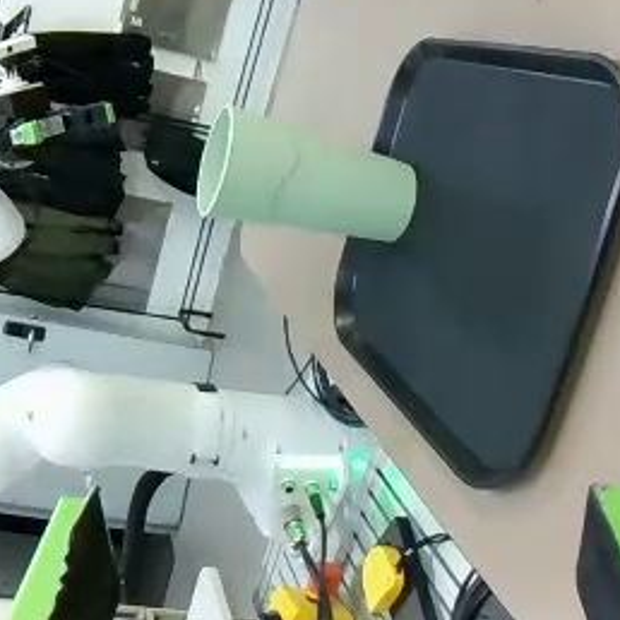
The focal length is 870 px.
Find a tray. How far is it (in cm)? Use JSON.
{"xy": [467, 316], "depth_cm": 57.6}
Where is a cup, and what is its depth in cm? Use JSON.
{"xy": [267, 171], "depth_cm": 62.2}
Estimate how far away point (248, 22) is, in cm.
426.2
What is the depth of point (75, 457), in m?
0.87
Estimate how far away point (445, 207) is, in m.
0.63
